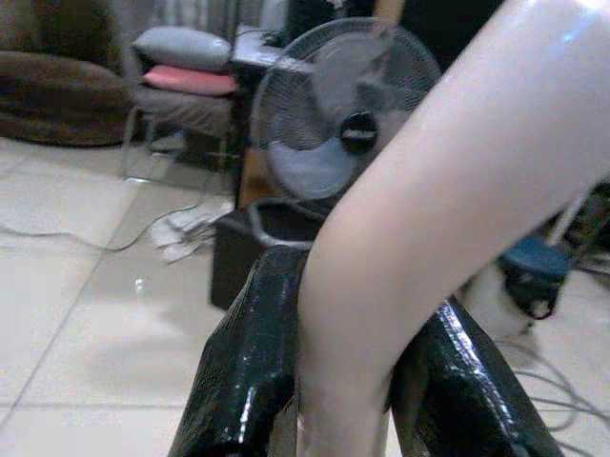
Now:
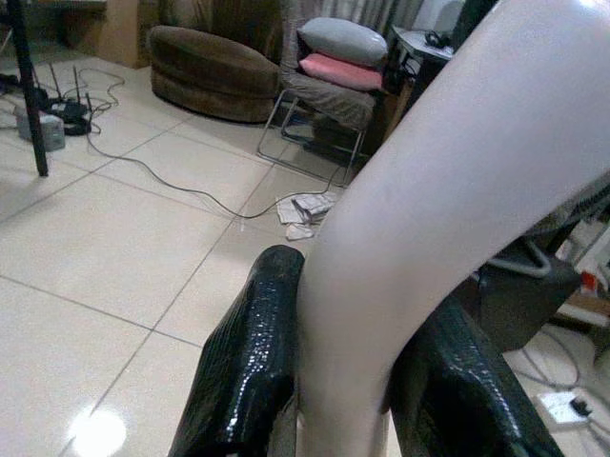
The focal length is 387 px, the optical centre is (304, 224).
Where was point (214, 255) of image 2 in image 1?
[85, 299]
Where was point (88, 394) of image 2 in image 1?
out of view
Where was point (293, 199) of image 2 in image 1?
[166, 219]
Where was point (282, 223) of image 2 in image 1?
[158, 246]
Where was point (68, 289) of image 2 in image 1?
out of view
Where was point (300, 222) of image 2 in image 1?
[178, 241]
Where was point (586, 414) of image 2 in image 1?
hidden
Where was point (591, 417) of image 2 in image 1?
hidden
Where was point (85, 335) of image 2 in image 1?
out of view
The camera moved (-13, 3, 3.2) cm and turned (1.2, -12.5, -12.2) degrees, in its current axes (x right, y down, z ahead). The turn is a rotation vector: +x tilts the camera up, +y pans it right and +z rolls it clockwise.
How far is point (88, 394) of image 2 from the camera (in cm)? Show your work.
Match in image 1: out of view, so can't triangulate
Depth ≈ 71.1 cm
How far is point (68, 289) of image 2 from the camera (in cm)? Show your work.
Match in image 1: out of view, so can't triangulate
Depth ≈ 87.1 cm
